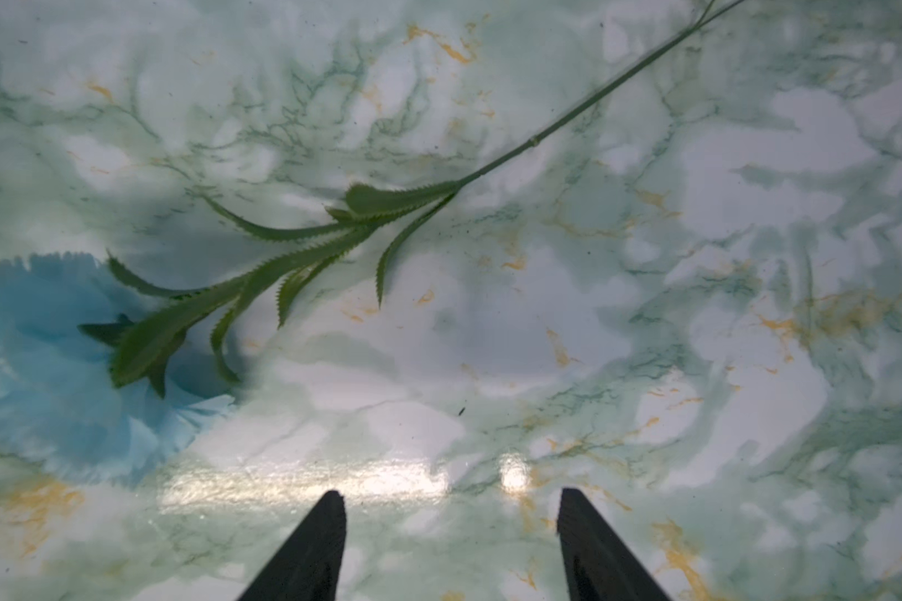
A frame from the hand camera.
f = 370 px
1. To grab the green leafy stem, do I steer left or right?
Left.
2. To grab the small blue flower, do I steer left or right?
Left.
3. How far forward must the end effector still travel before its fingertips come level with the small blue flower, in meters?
0.005 m.
